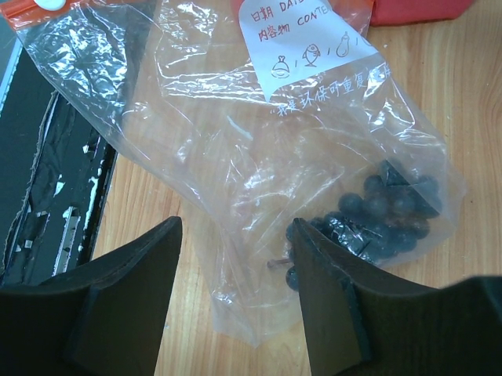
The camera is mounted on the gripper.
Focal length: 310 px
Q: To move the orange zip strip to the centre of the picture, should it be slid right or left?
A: Right.
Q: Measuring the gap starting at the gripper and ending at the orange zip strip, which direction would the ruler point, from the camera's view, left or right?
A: Left.
